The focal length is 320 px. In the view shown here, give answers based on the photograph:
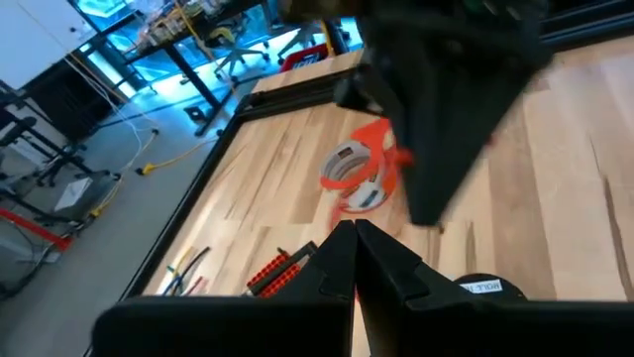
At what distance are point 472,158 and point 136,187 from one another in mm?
3251

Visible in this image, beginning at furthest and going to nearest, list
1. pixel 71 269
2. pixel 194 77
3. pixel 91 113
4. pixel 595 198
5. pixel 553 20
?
1. pixel 91 113
2. pixel 194 77
3. pixel 71 269
4. pixel 553 20
5. pixel 595 198

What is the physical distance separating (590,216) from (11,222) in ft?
12.700

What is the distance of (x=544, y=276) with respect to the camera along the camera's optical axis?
277 millimetres

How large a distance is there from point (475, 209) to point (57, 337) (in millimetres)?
2580

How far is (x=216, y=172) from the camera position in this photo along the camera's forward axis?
64.5cm

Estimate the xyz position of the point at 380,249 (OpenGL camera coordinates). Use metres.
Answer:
(0.015, -0.017, -0.080)

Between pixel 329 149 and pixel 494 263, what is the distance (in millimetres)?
304

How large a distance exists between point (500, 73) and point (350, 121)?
435 mm

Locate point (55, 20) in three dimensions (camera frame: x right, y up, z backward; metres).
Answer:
(-3.116, 1.903, -3.748)

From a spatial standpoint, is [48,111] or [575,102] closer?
[575,102]

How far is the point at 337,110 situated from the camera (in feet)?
1.955

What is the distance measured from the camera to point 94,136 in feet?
14.567

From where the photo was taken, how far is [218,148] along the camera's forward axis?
67.8 centimetres

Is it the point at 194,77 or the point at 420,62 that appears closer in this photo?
the point at 420,62

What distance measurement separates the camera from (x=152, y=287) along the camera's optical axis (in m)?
0.499

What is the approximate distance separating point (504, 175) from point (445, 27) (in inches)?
11.74

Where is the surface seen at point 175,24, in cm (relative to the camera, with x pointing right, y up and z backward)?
(-95.8, 104.6, -211.5)

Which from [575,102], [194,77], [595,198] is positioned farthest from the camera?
[194,77]

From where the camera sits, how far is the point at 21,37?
3456 mm

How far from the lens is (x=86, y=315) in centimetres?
197.5

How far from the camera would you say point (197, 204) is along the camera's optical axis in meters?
0.597
